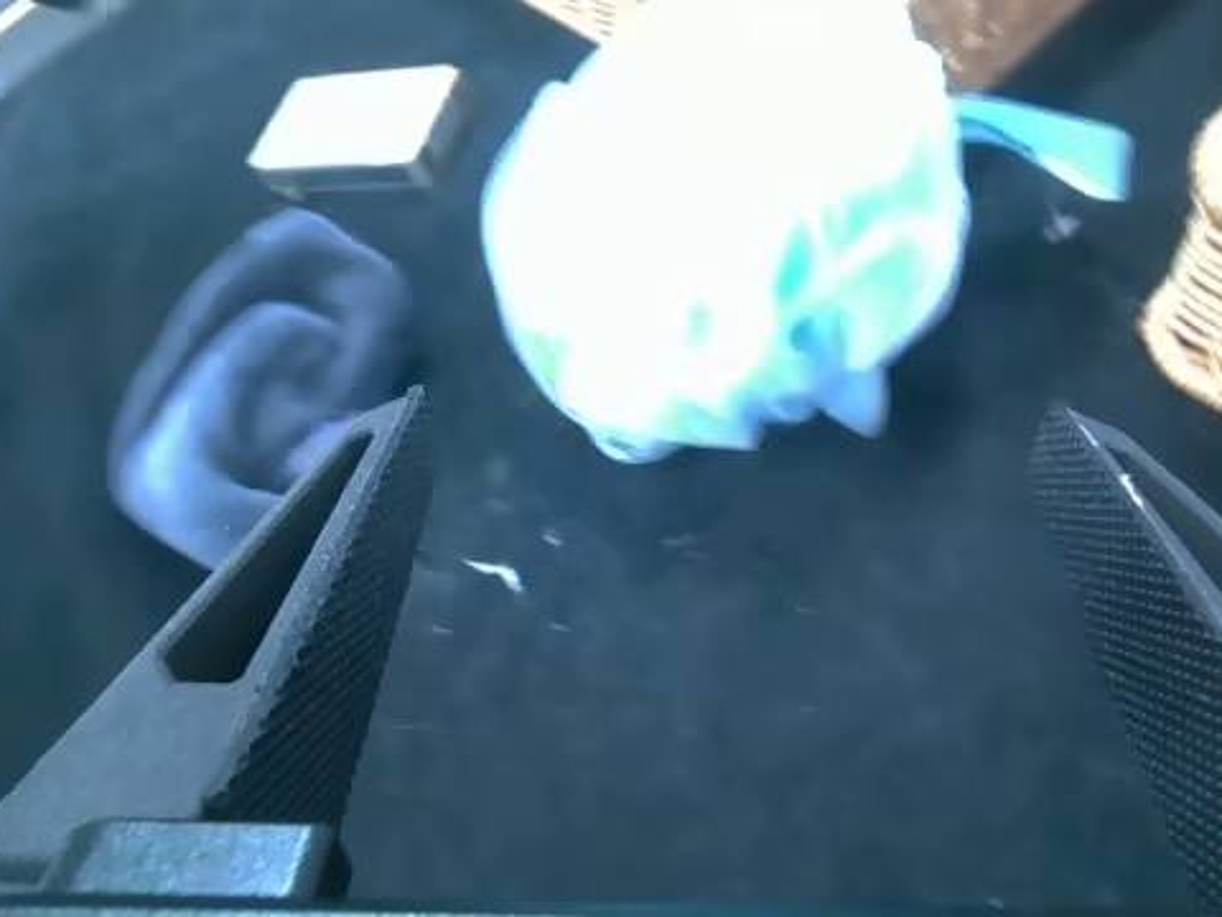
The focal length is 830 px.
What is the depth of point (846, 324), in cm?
21.4
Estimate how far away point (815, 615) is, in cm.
23.6
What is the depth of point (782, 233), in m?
0.204
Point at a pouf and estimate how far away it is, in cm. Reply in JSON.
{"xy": [729, 217], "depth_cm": 20.7}
